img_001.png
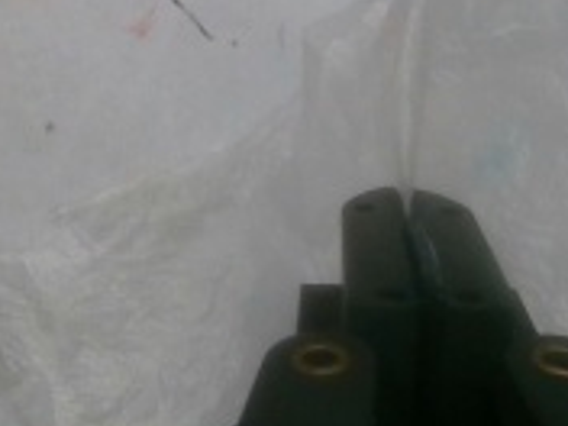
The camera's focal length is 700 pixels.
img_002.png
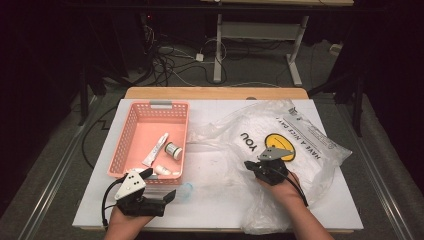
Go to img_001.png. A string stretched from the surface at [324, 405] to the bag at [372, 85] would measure 10.8 centimetres.
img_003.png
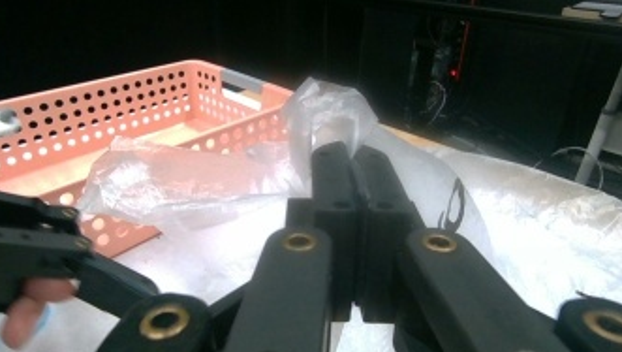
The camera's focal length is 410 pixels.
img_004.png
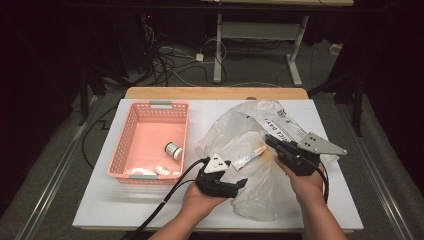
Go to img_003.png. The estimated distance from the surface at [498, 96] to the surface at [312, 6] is 95.2 centimetres.
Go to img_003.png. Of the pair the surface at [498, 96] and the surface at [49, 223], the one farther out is the surface at [498, 96].
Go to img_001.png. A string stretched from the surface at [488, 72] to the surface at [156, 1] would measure 8.9 centimetres.
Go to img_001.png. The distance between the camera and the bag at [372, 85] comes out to 16.0 centimetres.
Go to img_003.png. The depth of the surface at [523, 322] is 5.4 centimetres.
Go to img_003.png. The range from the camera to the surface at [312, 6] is 147.1 centimetres.
